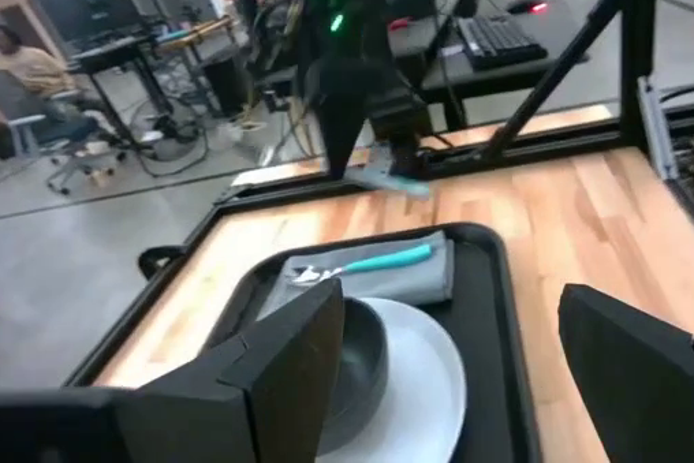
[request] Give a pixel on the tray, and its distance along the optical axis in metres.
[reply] [489, 286], 0.495 m
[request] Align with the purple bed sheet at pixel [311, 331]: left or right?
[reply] I can't find the purple bed sheet in this picture.
